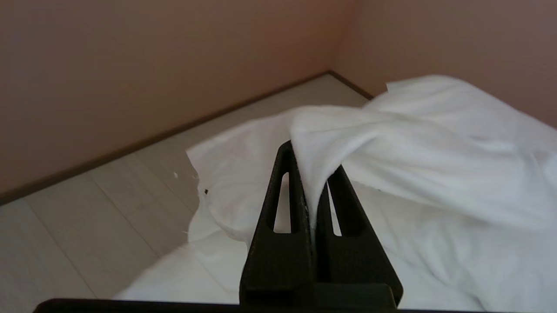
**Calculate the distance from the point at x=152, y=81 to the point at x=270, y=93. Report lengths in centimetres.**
86.4 centimeters

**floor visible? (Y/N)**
Y

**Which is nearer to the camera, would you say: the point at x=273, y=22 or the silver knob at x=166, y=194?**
I'd need a view that shows the silver knob, and this one doesn't.

